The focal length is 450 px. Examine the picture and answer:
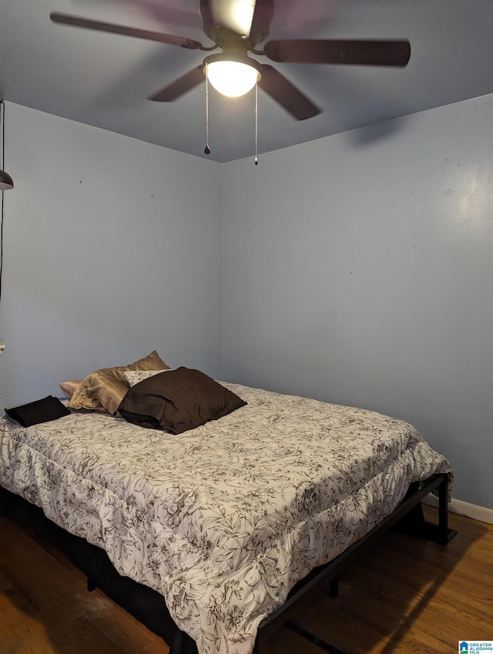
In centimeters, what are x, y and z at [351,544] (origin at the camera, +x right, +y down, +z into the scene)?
(44, 91, 190)

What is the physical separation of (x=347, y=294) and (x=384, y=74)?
1.45 m

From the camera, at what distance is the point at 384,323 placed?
3.16 m

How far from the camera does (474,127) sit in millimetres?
2717

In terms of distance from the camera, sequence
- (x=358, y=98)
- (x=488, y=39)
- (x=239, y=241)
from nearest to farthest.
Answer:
(x=488, y=39) < (x=358, y=98) < (x=239, y=241)

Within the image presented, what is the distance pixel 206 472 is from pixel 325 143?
8.66 ft

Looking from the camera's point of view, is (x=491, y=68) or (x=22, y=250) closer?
(x=491, y=68)

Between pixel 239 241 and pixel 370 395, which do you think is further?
pixel 239 241

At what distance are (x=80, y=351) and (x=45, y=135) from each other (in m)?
1.45

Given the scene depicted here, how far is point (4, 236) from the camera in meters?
2.84

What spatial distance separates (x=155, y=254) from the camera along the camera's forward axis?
12.0ft

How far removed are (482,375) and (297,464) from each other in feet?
4.96

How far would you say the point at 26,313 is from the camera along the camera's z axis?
9.64ft

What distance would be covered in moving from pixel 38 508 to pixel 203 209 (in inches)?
105

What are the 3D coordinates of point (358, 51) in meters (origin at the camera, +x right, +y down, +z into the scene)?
(0.44, -1.08, 1.77)

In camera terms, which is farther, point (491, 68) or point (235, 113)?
point (235, 113)

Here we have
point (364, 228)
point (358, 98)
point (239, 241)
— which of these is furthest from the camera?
point (239, 241)

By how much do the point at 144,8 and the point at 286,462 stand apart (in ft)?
6.45

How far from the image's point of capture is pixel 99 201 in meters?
3.29

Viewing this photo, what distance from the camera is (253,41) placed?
6.05ft

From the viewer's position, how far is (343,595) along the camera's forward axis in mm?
2088

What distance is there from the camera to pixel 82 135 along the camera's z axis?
3156mm

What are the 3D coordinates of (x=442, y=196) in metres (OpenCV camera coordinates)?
(1.24, -0.82, 2.86)
